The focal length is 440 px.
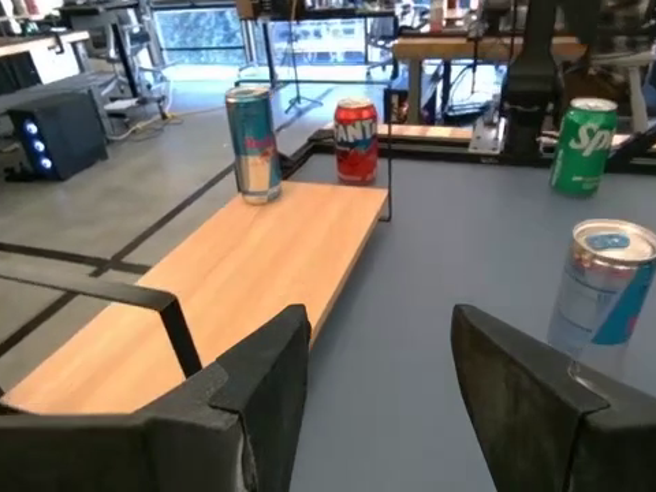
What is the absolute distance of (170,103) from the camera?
177.66 inches

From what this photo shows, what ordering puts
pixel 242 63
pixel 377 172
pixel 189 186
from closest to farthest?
pixel 377 172 < pixel 189 186 < pixel 242 63

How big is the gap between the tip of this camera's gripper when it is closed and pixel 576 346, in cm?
25.7

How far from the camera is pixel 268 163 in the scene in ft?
1.79

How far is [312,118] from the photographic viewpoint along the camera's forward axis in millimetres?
3609

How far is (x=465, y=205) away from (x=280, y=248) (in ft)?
0.94

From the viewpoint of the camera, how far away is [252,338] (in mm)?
86

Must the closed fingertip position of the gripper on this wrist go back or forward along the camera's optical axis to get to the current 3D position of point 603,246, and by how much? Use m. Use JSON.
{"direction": "forward", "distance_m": 0.169}

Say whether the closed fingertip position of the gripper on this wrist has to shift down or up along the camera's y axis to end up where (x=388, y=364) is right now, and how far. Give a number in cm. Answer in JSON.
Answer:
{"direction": "down", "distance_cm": 8.4}

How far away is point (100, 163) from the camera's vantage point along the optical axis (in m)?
3.30

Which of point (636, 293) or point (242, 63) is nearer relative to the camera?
point (636, 293)

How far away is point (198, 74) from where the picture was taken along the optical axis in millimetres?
4962

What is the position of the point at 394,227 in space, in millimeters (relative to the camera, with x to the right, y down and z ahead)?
(88, -25, 589)

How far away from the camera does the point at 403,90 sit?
2.84 m

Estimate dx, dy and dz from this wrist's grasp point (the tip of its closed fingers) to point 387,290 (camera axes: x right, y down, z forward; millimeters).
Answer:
(51, 28, 368)

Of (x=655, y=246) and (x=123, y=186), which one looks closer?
(x=655, y=246)

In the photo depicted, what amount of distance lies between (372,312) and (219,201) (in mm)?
2244

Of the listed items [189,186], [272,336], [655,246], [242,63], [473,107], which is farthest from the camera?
[242,63]

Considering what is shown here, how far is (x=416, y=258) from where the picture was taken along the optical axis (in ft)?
1.72

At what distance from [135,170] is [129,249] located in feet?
3.67

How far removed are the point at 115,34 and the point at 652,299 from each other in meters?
4.37

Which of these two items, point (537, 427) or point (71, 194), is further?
point (71, 194)

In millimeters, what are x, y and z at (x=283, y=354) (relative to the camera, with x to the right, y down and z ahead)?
(-8, 19, 78)

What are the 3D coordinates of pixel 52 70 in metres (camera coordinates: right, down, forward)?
(-2.087, -1.331, 3.386)

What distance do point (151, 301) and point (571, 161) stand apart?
59.4 cm

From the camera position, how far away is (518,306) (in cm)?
43.6

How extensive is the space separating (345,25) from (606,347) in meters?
4.47
